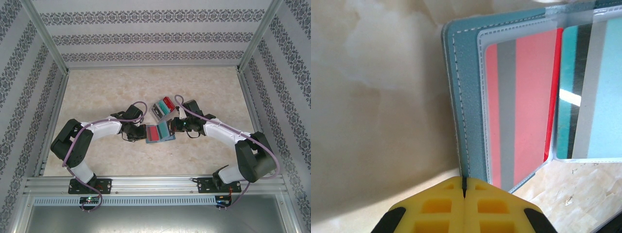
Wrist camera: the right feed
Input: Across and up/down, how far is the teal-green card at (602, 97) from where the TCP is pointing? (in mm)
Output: 75 right, 37 up
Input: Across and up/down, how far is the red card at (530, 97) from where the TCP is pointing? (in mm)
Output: 32 right, 40 up
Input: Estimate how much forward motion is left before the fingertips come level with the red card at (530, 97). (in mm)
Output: 20
